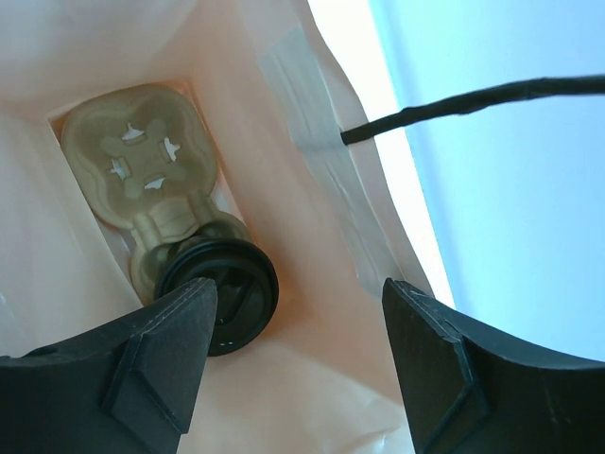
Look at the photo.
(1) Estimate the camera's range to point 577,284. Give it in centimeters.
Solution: 44.6
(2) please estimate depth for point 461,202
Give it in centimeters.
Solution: 52.5
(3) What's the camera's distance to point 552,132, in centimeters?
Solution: 39.7
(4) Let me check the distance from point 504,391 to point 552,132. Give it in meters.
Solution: 0.429
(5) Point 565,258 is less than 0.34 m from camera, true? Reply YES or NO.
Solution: NO
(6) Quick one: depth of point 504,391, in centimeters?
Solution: 6.3
